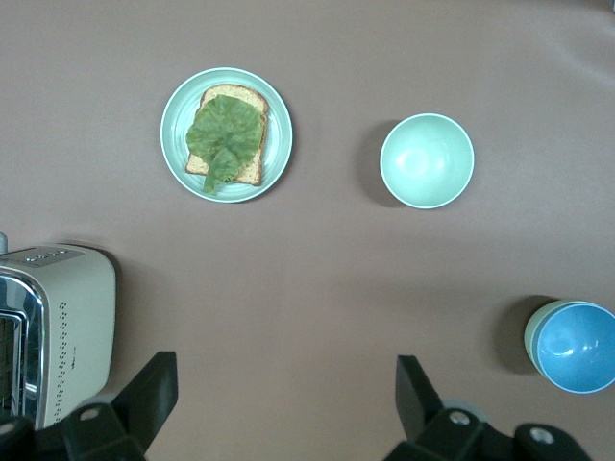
Q: Please state which is smaller in reality, the green plate at column 178, row 117 or the green bowl at column 428, row 151.
A: the green bowl
Q: in the frame, does the green bowl at column 428, row 151 sit left or right of the blue bowl at column 573, row 341?
A: left
Q: If you use the green plate at column 178, row 117 as a reference, is the blue bowl at column 573, row 341 on the left or the right in the photo?
A: right
Q: Does the green plate at column 178, row 117 need to move down or up in the image so that it reaches the blue bowl at column 573, row 341?
A: down
Q: If someone slid the blue bowl at column 573, row 341 over to the green bowl at column 428, row 151, would it travel up or down in the frame?
A: up
